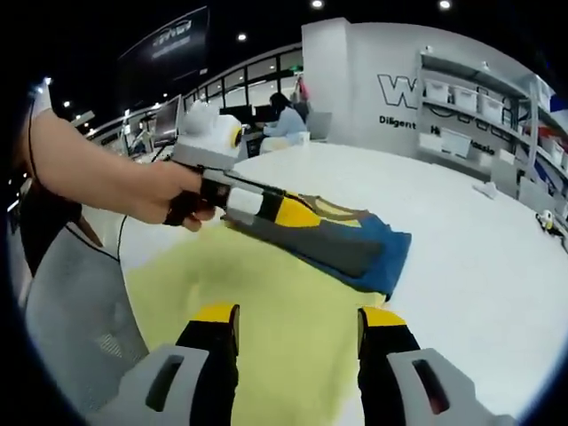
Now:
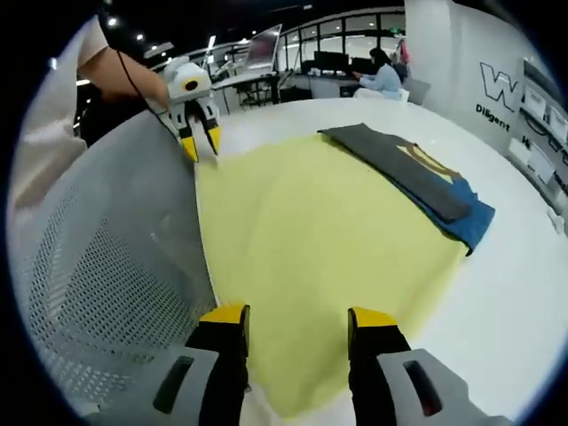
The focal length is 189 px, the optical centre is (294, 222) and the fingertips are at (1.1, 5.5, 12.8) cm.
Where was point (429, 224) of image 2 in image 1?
[340, 285]
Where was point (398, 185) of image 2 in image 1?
[301, 257]
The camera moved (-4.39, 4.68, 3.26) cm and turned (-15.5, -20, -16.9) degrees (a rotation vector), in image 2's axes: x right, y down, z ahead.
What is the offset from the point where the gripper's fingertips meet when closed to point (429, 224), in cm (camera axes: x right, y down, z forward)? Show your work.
Same point in image 1: (340, 285)
Lens distortion: too large to triangulate
Estimated depth ~ 18.7 cm
Right of the camera ~ 16.4 cm
Down from the camera ~ 0.2 cm
From the fingertips = (right, down, depth) - fingertips = (16.4, 0.2, 18.7) - (1.1, 5.5, 12.8) = (15.3, -5.3, 5.9) cm
Between the fingers? no
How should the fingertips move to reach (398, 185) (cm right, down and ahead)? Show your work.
Same point in image 1: (301, 257)
Lens distortion: too large to triangulate
Estimated depth ~ 23.7 cm
Right of the camera ~ 14.8 cm
Down from the camera ~ -5.2 cm
From the fingertips = (right, down, depth) - fingertips = (14.8, -5.2, 23.7) - (1.1, 5.5, 12.8) = (13.7, -10.7, 10.9) cm
Between the fingers? no
